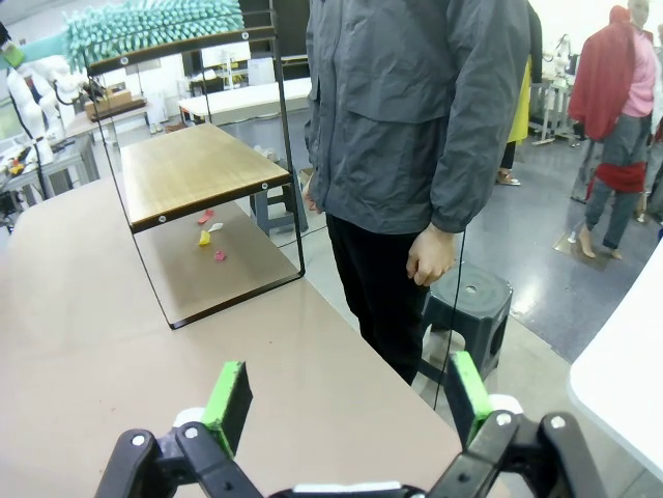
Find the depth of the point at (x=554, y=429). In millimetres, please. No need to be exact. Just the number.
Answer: 82
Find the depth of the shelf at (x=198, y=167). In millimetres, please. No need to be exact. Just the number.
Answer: 505
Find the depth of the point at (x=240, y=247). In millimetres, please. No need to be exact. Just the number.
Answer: 627
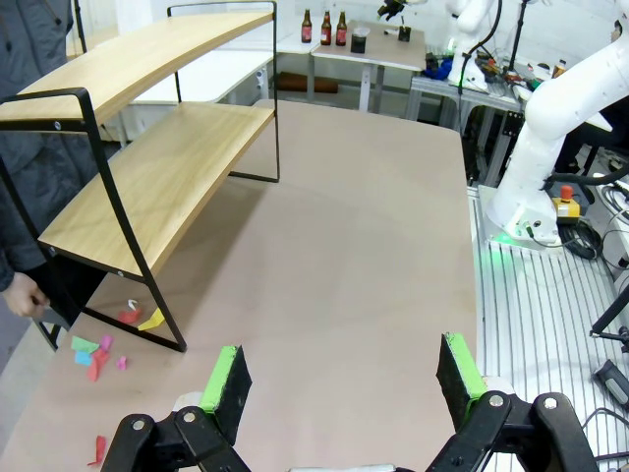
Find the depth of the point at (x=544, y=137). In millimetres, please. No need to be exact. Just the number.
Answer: 662
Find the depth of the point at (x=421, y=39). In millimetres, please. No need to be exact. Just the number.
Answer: 2162
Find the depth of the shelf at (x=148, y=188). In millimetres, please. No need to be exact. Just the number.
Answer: 435
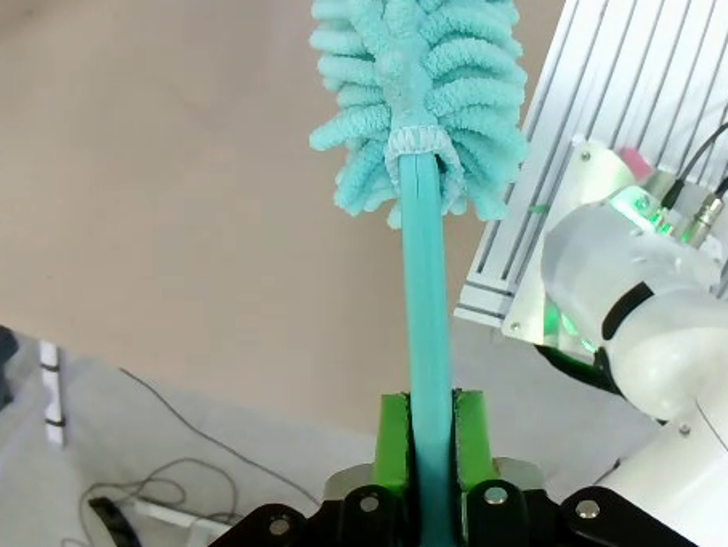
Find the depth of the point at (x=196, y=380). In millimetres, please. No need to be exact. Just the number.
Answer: 547
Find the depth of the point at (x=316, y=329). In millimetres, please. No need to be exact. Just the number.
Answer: 516
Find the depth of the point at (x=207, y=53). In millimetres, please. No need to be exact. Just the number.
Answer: 422
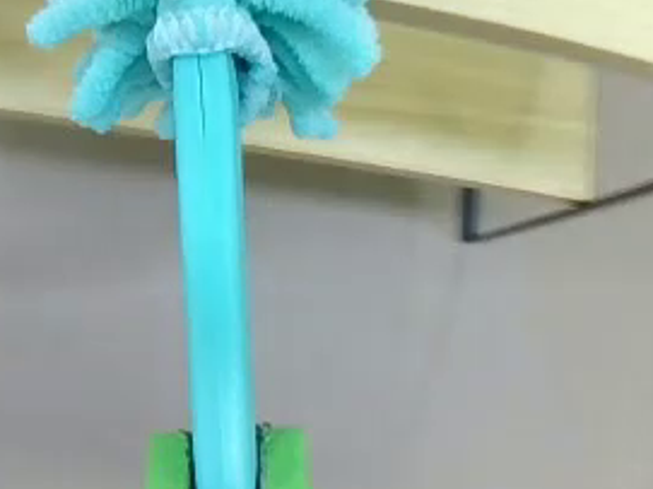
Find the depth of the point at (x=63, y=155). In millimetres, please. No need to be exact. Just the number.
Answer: 525
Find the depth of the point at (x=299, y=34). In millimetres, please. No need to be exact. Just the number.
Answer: 144
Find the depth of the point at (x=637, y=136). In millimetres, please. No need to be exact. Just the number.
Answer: 633
